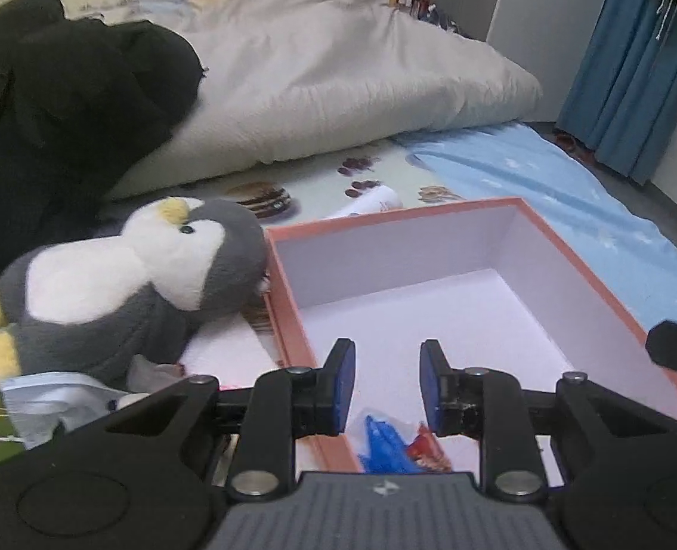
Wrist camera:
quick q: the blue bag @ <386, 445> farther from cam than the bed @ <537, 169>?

No.

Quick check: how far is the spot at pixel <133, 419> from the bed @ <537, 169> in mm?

882 mm.

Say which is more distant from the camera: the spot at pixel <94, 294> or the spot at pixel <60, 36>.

The spot at pixel <60, 36>.

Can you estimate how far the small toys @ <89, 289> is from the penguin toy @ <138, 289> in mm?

48 mm.

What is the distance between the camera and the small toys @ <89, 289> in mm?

361 mm.

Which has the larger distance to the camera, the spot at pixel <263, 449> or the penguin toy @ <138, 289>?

The penguin toy @ <138, 289>.

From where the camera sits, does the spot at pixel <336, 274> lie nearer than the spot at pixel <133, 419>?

No.

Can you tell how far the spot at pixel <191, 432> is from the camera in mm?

77 mm.

